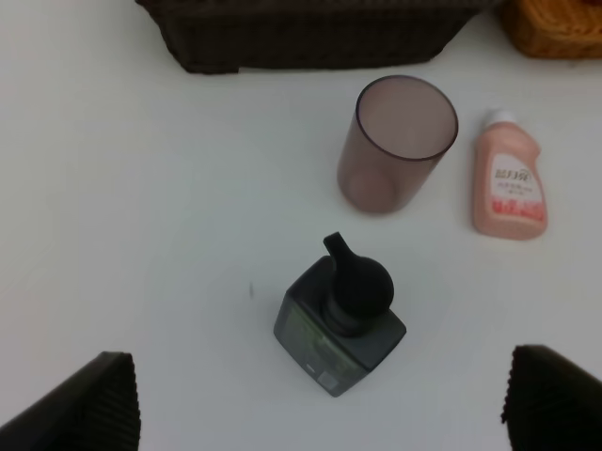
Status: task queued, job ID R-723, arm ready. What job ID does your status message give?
The job ID is R-723.
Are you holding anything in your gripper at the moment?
No, my gripper isn't holding or touching anything.
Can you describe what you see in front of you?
I see a white surface with a dark pump bottle, a translucent pinkish cup and a small pink bottle, with a dark basket and part of a tan one at the far edge.
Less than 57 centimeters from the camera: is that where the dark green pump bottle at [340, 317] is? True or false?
true
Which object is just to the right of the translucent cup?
The small pink bottle.
